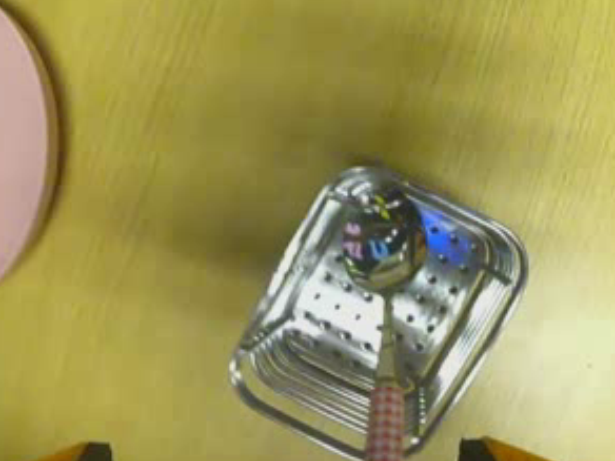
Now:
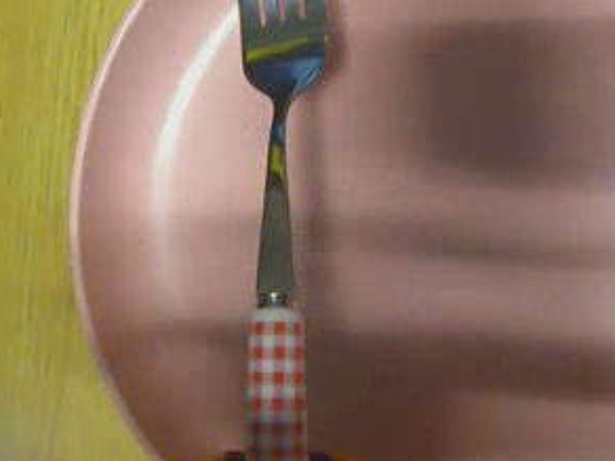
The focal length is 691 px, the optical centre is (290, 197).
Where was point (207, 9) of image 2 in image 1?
out of view
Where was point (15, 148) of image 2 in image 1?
out of view
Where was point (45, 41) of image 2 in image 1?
out of view
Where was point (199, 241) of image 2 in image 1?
out of view
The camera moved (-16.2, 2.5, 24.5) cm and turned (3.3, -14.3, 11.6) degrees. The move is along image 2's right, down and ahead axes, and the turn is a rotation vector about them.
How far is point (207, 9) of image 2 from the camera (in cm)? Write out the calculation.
Match in image 1: out of view, so can't triangulate
Depth ≈ 18.8 cm
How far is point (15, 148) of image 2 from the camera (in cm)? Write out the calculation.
Match in image 1: out of view, so can't triangulate
Depth ≈ 24.8 cm
